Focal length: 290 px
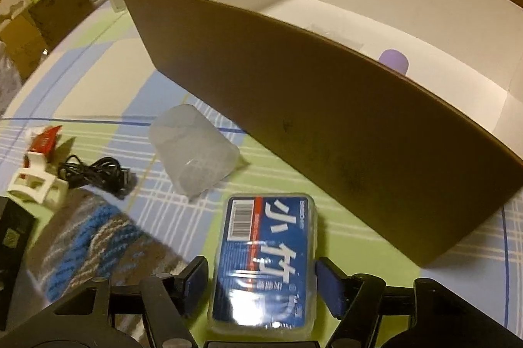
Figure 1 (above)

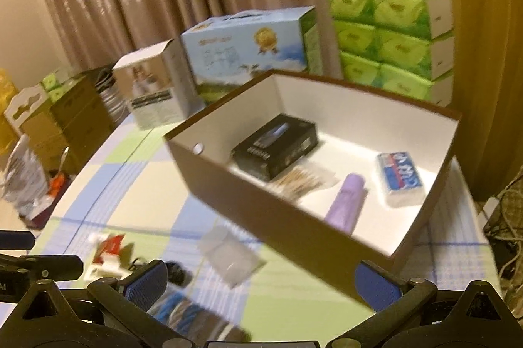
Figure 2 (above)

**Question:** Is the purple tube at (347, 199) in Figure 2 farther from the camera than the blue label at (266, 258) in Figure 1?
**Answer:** Yes.

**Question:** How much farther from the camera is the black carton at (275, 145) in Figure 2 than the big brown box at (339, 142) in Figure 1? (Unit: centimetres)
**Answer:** 30.1 centimetres.

